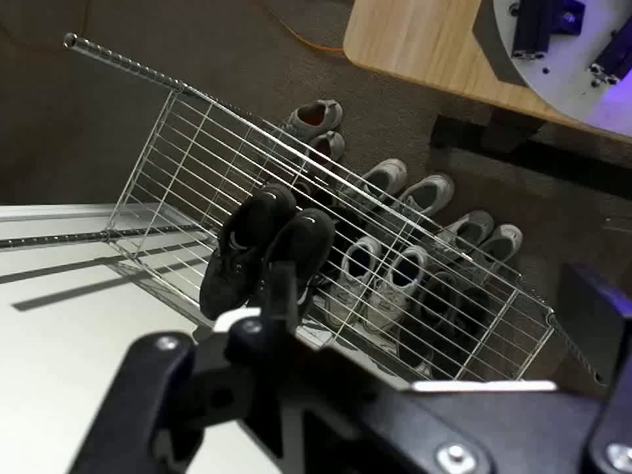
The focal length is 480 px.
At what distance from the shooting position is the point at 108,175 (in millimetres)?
1737

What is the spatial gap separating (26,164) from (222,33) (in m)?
0.896

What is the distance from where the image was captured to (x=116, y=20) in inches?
66.41

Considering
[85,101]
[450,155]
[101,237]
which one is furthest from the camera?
[85,101]

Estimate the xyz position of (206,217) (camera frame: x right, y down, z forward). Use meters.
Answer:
(-0.352, -0.063, 1.578)

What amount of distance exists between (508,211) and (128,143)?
127.3cm

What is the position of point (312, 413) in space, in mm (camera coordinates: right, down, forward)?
(-1, 34, 93)

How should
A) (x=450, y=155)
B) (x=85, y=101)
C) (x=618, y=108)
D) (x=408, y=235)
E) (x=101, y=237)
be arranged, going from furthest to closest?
(x=85, y=101) > (x=450, y=155) > (x=408, y=235) > (x=101, y=237) > (x=618, y=108)

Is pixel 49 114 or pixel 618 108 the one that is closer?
pixel 618 108

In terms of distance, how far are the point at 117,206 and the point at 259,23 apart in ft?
2.405

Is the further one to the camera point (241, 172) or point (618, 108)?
point (241, 172)

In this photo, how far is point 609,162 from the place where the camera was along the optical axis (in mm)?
1242

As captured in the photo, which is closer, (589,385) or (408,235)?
(408,235)

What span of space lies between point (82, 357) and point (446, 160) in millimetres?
1058

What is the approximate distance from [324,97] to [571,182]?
2.477 ft

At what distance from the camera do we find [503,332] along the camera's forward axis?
128.7 centimetres

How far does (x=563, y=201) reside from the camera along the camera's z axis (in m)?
1.314

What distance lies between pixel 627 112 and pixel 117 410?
0.432m

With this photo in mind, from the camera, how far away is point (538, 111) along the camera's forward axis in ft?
1.333

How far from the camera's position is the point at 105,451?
74mm

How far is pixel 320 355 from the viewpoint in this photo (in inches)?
3.64

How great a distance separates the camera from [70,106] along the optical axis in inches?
69.45

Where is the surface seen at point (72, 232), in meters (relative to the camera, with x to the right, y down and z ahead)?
(-0.554, -0.010, 1.130)
